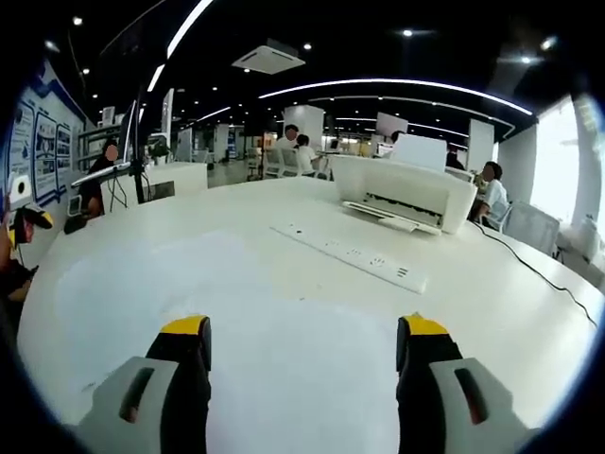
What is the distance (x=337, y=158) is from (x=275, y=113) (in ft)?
17.08

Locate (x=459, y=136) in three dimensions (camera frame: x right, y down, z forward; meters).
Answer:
(4.410, -2.633, 3.838)

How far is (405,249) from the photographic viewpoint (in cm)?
32.4

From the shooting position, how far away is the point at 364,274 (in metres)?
0.25

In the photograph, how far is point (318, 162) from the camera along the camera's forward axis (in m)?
3.06

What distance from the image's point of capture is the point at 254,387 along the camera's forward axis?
0.11 metres

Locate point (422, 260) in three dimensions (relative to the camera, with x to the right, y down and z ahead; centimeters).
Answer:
(20.0, 5.1, 29.0)

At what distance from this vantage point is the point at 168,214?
420mm

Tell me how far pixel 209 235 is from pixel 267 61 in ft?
11.10

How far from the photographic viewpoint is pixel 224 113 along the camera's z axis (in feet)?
14.03

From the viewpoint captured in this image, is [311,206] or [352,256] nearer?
[352,256]

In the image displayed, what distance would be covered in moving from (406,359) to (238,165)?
513.1 cm

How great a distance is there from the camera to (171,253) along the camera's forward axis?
26.1cm

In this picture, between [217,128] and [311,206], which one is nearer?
[311,206]

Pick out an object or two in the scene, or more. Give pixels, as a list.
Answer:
- cable (539, 273)

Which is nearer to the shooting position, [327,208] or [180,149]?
[327,208]

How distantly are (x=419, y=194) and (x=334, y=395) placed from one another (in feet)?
1.64

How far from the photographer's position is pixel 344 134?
15.167ft
